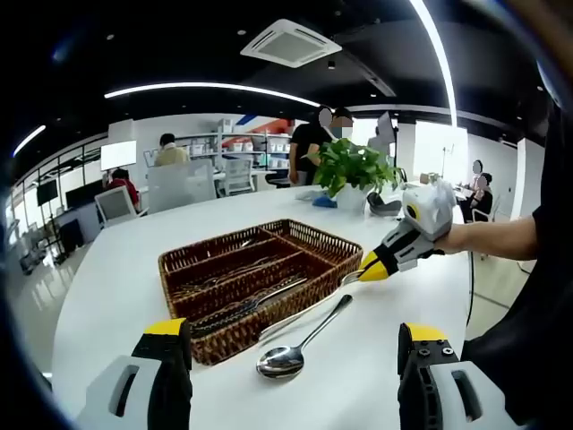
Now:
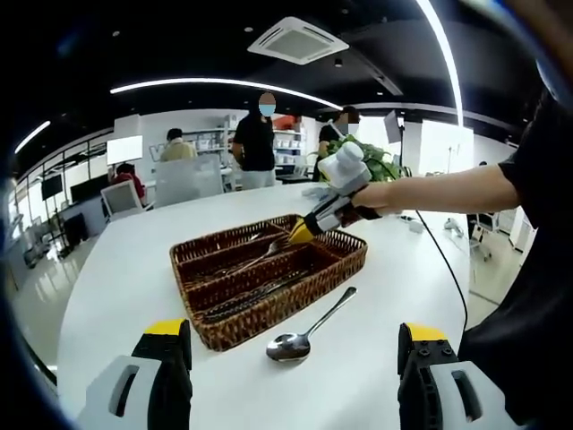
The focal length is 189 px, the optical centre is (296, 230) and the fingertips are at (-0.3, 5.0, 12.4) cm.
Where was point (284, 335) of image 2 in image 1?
[276, 348]
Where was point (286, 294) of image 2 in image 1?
[276, 305]
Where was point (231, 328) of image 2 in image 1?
[219, 342]
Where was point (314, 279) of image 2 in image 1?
[307, 289]
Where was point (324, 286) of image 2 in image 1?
[318, 294]
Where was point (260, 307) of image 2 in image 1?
[248, 320]
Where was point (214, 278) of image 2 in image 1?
[203, 287]
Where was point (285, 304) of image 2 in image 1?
[276, 315]
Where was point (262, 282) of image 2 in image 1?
[253, 292]
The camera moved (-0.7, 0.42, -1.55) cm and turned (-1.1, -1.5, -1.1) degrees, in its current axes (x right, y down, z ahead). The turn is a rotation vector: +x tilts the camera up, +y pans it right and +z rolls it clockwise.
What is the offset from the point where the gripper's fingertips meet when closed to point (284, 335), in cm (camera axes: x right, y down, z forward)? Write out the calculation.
Match in image 1: (276, 348)
Lens distortion: too large to triangulate
Depth ≈ 20.3 cm
Right of the camera ≈ -1.5 cm
Down from the camera ≈ 12.7 cm
Offset = (right, down, depth) − fingertips = (-1.5, 12.7, 20.3) − (-0.3, 5.0, 12.4) = (-1.2, 7.7, 7.9) cm
Would the fingertips close on that exact spot? no
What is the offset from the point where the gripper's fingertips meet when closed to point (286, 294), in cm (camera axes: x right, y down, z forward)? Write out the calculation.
Match in image 1: (276, 305)
Lens distortion: small
Corrected for the turn = (276, 305) rotated by (1.1, 1.5, 1.1) degrees = (280, 300)
Parallax in x = 280 − 286 = -6 px, too small to triangulate
Depth ≈ 23.6 cm
Right of the camera ≈ -1.4 cm
Down from the camera ≈ 8.3 cm
Offset = (right, down, depth) − fingertips = (-1.4, 8.3, 23.6) − (-0.3, 5.0, 12.4) = (-1.1, 3.3, 11.2) cm
Would the fingertips close on that exact spot? no
